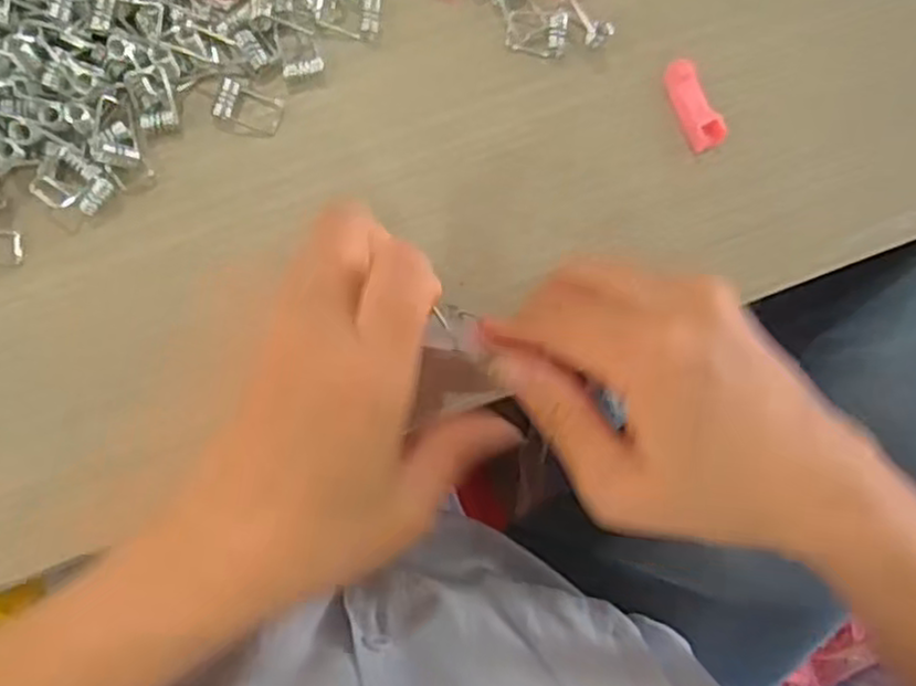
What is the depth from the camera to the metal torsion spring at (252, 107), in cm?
28.3
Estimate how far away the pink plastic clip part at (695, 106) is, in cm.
30.5
